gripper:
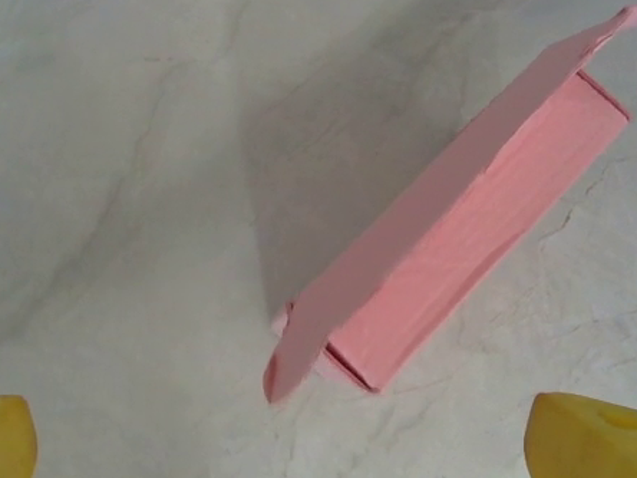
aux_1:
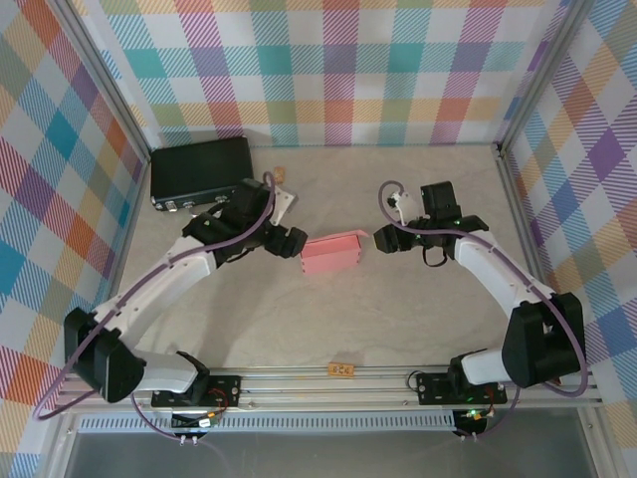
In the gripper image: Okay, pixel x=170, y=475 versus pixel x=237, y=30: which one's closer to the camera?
Pixel x=170, y=475 is closer to the camera.
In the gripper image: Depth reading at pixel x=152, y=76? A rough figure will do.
About 32 cm from the camera.
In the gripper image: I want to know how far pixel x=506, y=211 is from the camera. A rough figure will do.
I'd estimate 21 cm.
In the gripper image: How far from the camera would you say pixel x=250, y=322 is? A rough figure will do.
29 cm, roughly.
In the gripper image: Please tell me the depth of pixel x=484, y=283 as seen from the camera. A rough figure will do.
31 cm, roughly.
